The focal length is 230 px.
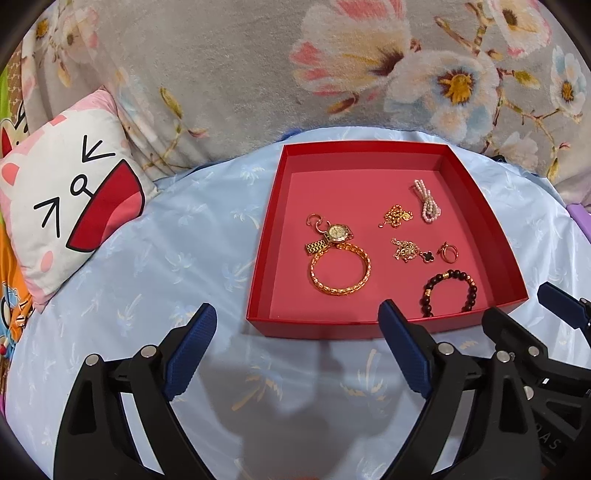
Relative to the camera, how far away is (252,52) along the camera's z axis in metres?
0.242

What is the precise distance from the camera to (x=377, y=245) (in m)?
0.229

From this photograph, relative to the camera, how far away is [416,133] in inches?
11.59

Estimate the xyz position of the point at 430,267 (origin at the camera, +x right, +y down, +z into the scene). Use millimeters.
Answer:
(138, 28, 203)

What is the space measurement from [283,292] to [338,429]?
0.440ft

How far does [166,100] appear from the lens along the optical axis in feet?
0.975

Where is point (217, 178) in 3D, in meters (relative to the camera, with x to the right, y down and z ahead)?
(-0.130, -0.103, 0.356)

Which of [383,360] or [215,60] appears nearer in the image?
[383,360]

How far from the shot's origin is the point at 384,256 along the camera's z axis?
22.1cm

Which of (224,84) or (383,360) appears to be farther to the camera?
(224,84)

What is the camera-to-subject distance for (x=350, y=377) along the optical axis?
149 millimetres

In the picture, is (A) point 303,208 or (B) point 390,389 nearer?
(B) point 390,389

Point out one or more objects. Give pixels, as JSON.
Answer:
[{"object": "gold chain", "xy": [395, 215]}, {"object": "ring", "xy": [449, 253]}, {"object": "gold bangle", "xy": [340, 271]}, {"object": "cat-face cushion", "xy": [67, 207]}, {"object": "pearl bracelet", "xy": [427, 201]}, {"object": "dark bead bracelet", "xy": [449, 294]}]

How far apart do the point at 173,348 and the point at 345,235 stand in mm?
197

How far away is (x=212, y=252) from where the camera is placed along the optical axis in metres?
0.258

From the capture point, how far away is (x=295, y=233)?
25.6 centimetres

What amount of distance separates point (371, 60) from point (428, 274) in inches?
11.48

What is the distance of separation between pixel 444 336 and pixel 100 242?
0.501m
